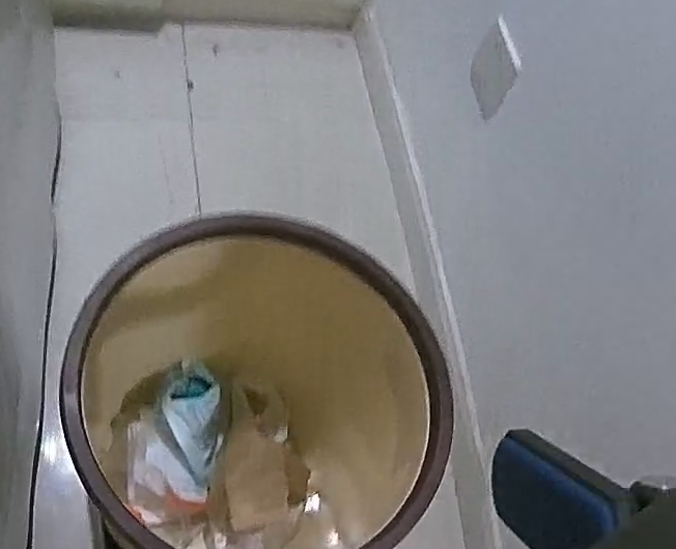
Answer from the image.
100 centimeters — is the point at (35, 524) closer than that to the camera?
A: Yes
B: No
=> A: Yes
300 centimeters — is the point at (404, 117) closer than that to the camera?
A: Yes
B: No
=> A: Yes
70 centimeters — is the point at (519, 53) closer than that to the camera?
A: Yes
B: No
=> B: No
230 centimeters — is the point at (164, 161) closer than that to the camera?
A: Yes
B: No
=> A: Yes
